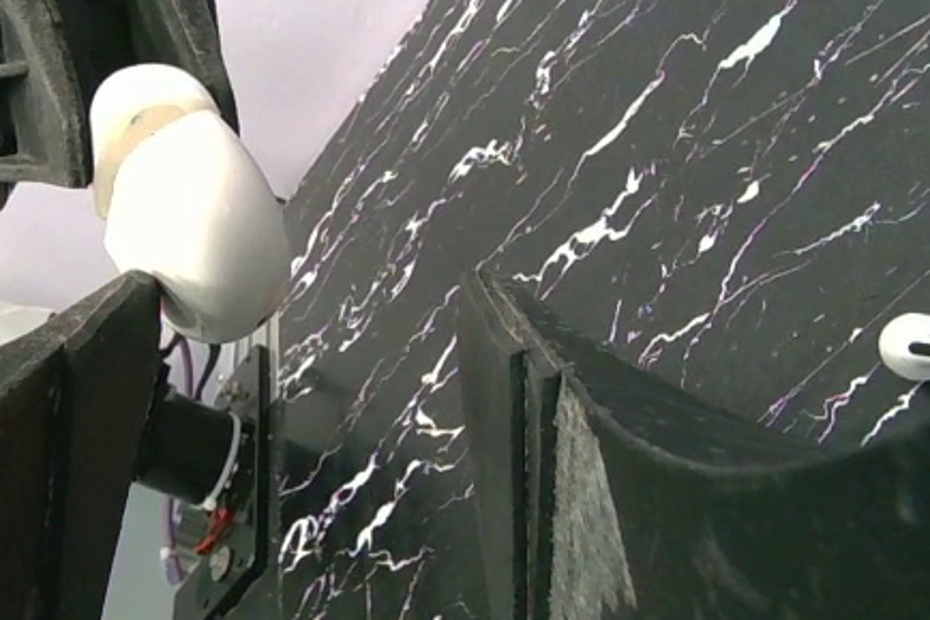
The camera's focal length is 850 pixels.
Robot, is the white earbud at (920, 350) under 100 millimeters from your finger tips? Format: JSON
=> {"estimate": false}
